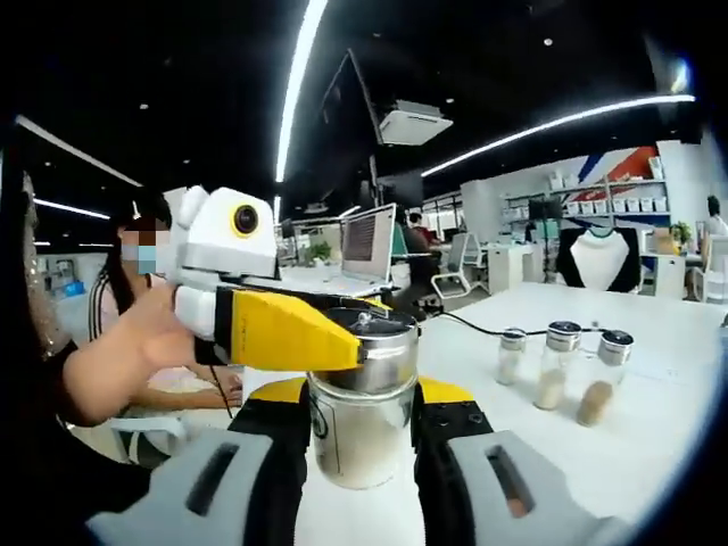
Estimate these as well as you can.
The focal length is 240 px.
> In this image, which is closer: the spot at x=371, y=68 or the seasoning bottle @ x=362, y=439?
seasoning bottle @ x=362, y=439
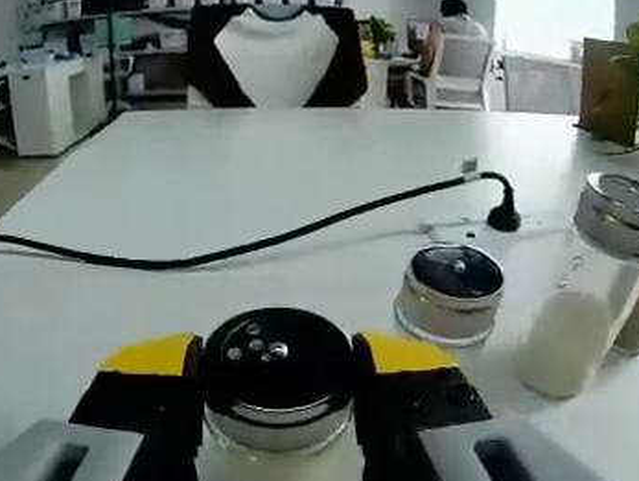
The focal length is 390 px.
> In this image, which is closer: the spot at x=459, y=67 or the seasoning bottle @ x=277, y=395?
seasoning bottle @ x=277, y=395
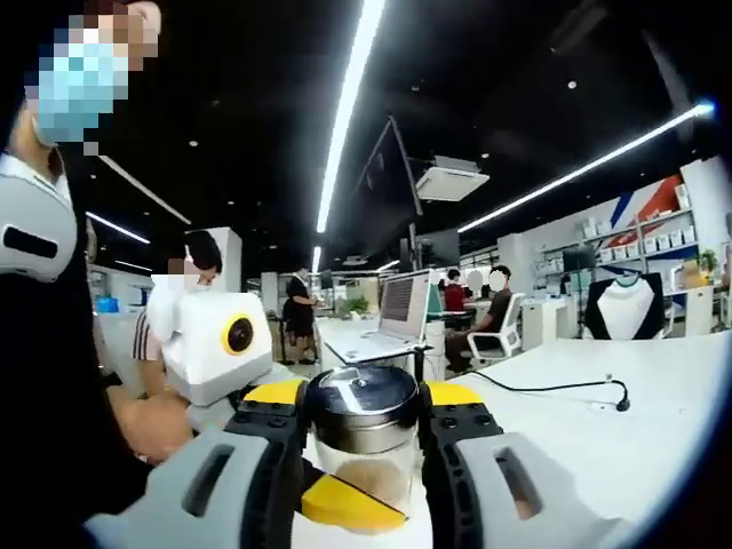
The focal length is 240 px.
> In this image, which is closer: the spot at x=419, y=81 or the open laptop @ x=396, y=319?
open laptop @ x=396, y=319
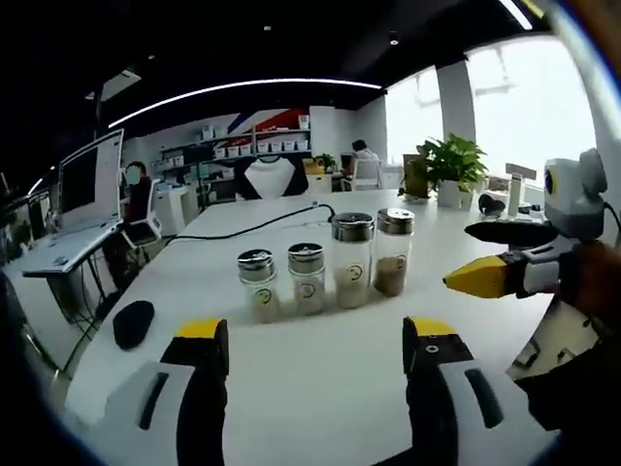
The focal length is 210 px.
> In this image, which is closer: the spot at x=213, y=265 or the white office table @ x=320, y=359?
white office table @ x=320, y=359
